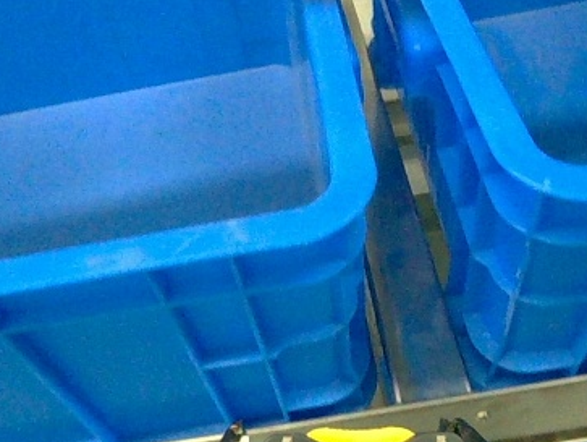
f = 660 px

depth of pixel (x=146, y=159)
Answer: 48.2 cm
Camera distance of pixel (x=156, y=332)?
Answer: 24.6 cm
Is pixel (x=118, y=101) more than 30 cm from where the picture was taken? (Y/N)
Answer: Y
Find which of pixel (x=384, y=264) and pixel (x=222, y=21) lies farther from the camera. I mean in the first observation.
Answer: Pixel (x=222, y=21)
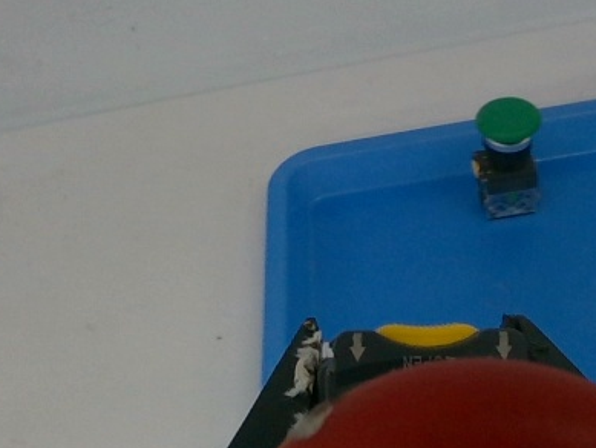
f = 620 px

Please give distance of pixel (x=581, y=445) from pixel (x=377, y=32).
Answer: 54.4 cm
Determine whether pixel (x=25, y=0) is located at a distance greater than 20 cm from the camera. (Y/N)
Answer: Y
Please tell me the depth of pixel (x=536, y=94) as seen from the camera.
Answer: 47.5 cm
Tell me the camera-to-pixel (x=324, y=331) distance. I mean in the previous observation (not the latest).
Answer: 26.6 cm
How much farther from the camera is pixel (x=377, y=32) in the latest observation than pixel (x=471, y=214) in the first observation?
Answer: 27.0 cm
